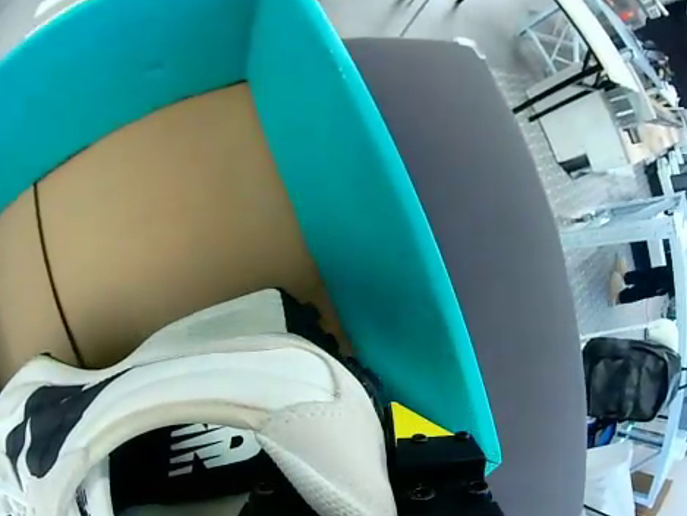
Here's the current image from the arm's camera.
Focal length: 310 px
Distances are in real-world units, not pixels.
**I'm wondering how far pixel (353, 151) is from pixel (536, 88). A rough figure will do. Answer in a sentence.**
The actual distance between pixel (536, 88) and pixel (353, 151) is close to 2094 millimeters.

**I'm wondering how far pixel (223, 390) is from pixel (333, 123). A rough figure will do. Answer in a sentence.**
The actual distance between pixel (333, 123) and pixel (223, 390) is close to 110 millimeters.

**I'm wondering how far pixel (582, 305) is from pixel (481, 349). A rough figure will do. Answer in a sentence.**
The actual distance between pixel (481, 349) and pixel (582, 305) is close to 1831 millimeters.

**Would you say pixel (333, 123) lies more than 180 millimeters from where the camera is? Yes or no?**
No

**From where this photo was taken, how far away is pixel (536, 88)? A rough figure will do. Answer in a sentence.**
Pixel (536, 88) sits 1468 millimeters from the camera.

**which one closer to camera, pixel (481, 349) or pixel (582, 305)? Answer in a sentence.**
Weighing pixel (481, 349) against pixel (582, 305) for camera distance, the nearer is pixel (481, 349).

**Given pixel (223, 390) and pixel (353, 151), return the one farther from the camera. Answer in a sentence.**
For pixel (223, 390) versus pixel (353, 151), the deeper object is pixel (353, 151).

